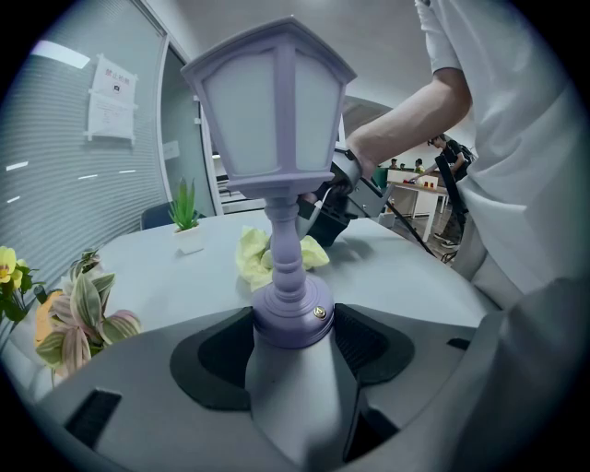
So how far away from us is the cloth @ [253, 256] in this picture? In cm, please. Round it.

Maybe 13 cm.

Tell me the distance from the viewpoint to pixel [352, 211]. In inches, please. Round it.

Somewhere near 6 in.

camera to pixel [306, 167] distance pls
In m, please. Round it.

0.05 m, roughly.

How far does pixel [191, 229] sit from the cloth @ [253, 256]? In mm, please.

They're about 165 mm apart.

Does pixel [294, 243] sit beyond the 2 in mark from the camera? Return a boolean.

True

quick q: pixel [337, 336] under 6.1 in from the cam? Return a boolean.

True

